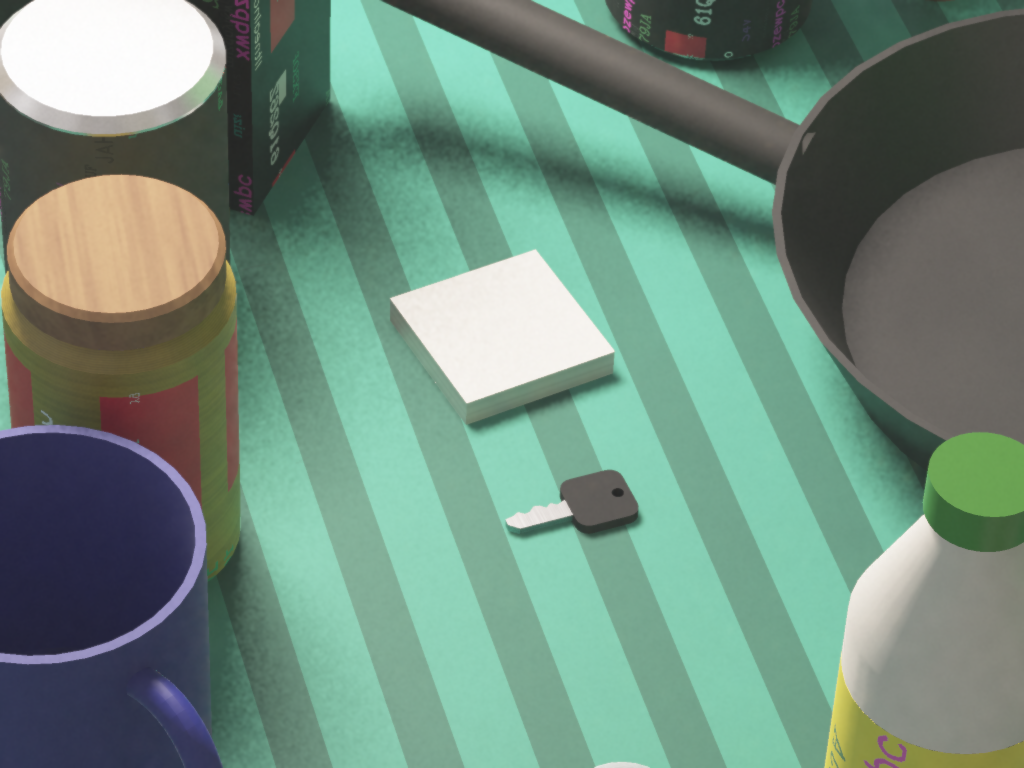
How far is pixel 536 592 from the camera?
1.184 metres

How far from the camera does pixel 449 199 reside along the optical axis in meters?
1.313

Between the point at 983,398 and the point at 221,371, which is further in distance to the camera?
the point at 983,398

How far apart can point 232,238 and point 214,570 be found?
0.162 meters

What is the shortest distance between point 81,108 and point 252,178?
12.7 centimetres

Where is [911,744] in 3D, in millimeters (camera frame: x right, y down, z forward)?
(105, 95, 1002)

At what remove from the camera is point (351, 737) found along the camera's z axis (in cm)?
114.0

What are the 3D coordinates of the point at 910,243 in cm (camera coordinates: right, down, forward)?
(13.6, -4.8, 130.0)

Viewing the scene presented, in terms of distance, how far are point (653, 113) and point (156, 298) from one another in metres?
0.252

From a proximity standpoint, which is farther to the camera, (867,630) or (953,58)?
(953,58)

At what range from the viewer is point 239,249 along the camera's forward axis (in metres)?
1.292

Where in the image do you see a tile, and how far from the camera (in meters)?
[501,336], 1.251 meters

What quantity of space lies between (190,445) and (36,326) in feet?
0.203

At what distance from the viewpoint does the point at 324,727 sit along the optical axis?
3.748 ft

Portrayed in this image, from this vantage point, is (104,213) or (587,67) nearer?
(104,213)

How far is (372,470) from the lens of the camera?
1.220 m

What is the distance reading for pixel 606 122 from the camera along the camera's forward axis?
1346 millimetres

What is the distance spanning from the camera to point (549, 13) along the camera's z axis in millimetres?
1290
